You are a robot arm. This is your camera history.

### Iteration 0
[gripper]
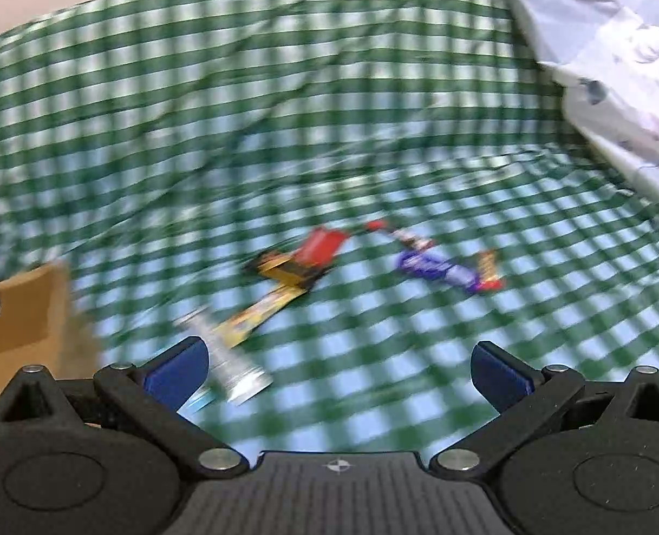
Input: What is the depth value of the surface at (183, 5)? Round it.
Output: ~56 cm
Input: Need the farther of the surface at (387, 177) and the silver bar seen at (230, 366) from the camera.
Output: the surface at (387, 177)
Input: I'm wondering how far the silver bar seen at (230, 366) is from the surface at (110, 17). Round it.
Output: ~62 cm
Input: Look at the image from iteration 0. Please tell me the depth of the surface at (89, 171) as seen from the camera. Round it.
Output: ~62 cm
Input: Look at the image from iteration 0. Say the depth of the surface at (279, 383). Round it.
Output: ~43 cm

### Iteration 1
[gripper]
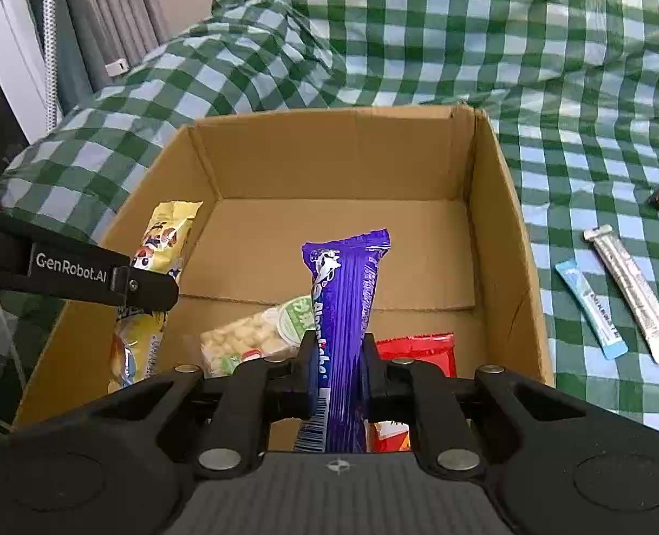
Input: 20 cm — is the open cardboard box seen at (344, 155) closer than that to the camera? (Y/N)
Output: N
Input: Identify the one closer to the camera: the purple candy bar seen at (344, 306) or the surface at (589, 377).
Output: the purple candy bar seen at (344, 306)

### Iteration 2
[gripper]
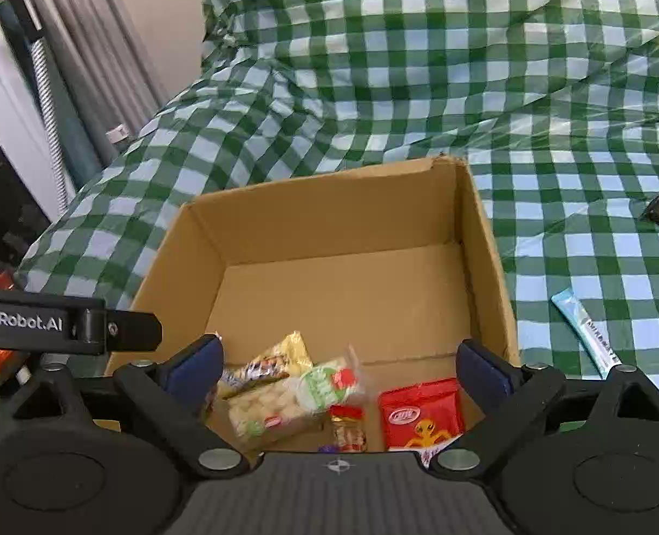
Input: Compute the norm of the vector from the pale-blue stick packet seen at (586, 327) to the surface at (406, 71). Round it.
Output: ~44 cm
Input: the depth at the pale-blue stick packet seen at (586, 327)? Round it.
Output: ~32 cm
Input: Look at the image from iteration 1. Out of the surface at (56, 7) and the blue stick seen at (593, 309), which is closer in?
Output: the blue stick seen at (593, 309)
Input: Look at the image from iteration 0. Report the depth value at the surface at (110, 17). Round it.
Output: ~53 cm
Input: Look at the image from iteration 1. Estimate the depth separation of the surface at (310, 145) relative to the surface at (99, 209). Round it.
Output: ~7 cm
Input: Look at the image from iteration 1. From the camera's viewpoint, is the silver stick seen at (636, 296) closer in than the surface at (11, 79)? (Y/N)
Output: Y
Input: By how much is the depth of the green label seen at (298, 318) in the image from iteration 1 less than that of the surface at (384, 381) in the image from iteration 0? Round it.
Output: 12 cm
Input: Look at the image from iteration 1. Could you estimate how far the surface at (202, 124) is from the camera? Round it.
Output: ~37 cm
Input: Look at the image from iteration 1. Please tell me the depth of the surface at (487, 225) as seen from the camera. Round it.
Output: ~30 cm
